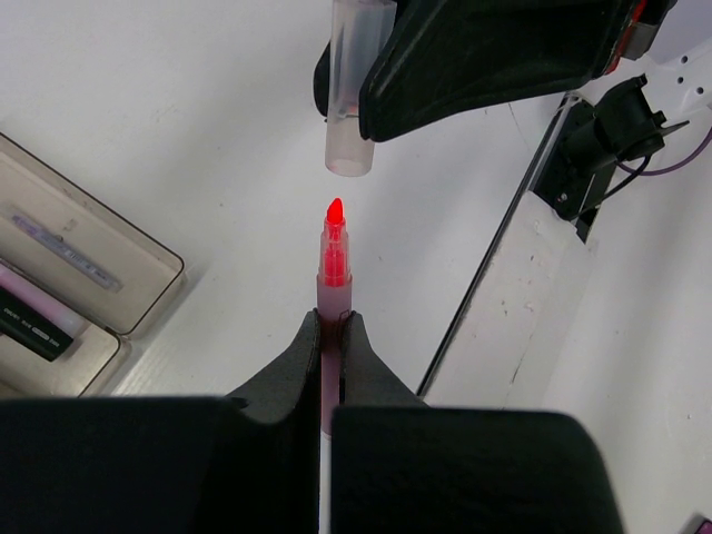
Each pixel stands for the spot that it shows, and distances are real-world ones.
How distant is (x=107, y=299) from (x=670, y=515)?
702 mm

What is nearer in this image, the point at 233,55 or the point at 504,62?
the point at 504,62

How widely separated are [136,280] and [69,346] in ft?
0.25

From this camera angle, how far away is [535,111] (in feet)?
2.05

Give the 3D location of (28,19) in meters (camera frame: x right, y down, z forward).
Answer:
(-0.322, -0.247, 0.427)

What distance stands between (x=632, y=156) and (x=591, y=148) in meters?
0.05

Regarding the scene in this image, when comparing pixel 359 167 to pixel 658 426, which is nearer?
pixel 359 167

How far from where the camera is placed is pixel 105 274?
0.39 meters

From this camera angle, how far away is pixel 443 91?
0.11 meters

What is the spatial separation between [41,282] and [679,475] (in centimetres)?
76.9

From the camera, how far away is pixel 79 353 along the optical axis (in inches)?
14.73

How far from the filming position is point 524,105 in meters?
0.62

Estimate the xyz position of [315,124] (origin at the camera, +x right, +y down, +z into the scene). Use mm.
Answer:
(-45, -169, 504)

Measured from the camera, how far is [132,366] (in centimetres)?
38.7

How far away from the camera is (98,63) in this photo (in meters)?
0.44

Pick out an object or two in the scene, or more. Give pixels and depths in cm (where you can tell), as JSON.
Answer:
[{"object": "clear plastic tray", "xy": [146, 268]}, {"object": "pink pen", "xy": [335, 261], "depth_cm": 12.4}, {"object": "white table", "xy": [168, 111], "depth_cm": 45.1}]

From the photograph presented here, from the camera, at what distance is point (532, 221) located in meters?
0.57

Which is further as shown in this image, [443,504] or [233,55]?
[233,55]
